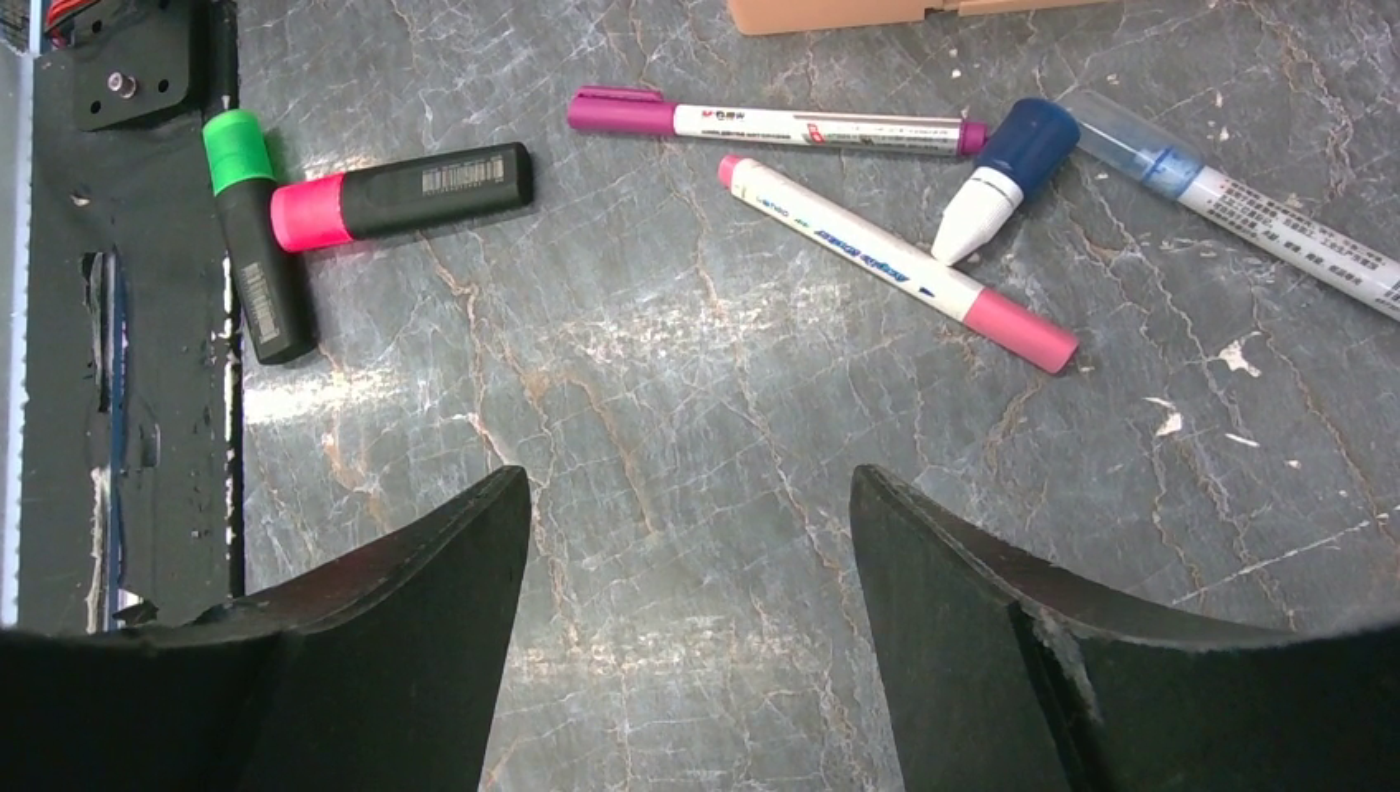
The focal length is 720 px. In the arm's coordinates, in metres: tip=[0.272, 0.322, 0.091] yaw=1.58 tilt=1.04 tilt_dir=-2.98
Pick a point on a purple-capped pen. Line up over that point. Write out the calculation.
Purple-capped pen: at (634, 111)
Where the gripper would land: (756, 483)
Gap right in the image ≈ -0.040 m
Gap up in the image ≈ 0.127 m
Image right, in the arm's axes = (cos(yaw), sin(yaw)) = (cos(1.58), sin(1.58)) = (-0.009, 1.000)
Image up, in the arm's axes = (-sin(yaw), cos(yaw)) = (-1.000, -0.009)
Move = gap right × image right + gap up × image up = -0.040 × (-0.009, 1.000) + 0.127 × (-1.000, -0.009) = (-0.127, -0.041) m
Goal = tip + move = (0.272, 0.322) + (-0.127, -0.041) = (0.145, 0.281) m
Length of the move = √((-0.127)² + (-0.041)²) = 0.133 m
Lined up to begin with (within 0.02 m)? 0.133 ≥ 0.02, so no
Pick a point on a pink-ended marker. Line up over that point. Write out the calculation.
Pink-ended marker: at (887, 256)
Where the gripper would land: (756, 483)
Gap right in the image ≈ 0.043 m
Gap up in the image ≈ 0.069 m
Image right, in the arm's axes = (cos(yaw), sin(yaw)) = (cos(1.58), sin(1.58)) = (-0.009, 1.000)
Image up, in the arm's axes = (-sin(yaw), cos(yaw)) = (-1.000, -0.009)
Move = gap right × image right + gap up × image up = 0.043 × (-0.009, 1.000) + 0.069 × (-1.000, -0.009) = (-0.069, 0.042) m
Goal = tip + move = (0.272, 0.322) + (-0.069, 0.042) = (0.203, 0.364) m
Length of the move = √((-0.069)² + 0.042²) = 0.081 m
Lined up to begin with (within 0.02 m)? 0.081 ≥ 0.02, so no
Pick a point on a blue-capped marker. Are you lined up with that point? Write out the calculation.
Blue-capped marker: at (1032, 141)
Where the gripper would land: (756, 483)
Gap right in the image ≈ 0.084 m
Gap up in the image ≈ 0.096 m
Image right, in the arm's axes = (cos(yaw), sin(yaw)) = (cos(1.58), sin(1.58)) = (-0.009, 1.000)
Image up, in the arm's axes = (-sin(yaw), cos(yaw)) = (-1.000, -0.009)
Move = gap right × image right + gap up × image up = 0.084 × (-0.009, 1.000) + 0.096 × (-1.000, -0.009) = (-0.097, 0.083) m
Goal = tip + move = (0.272, 0.322) + (-0.097, 0.083) = (0.175, 0.405) m
Length of the move = √((-0.097)² + 0.083²) = 0.128 m
Lined up (within 0.02 m)? 0.128 ≥ 0.02, so no
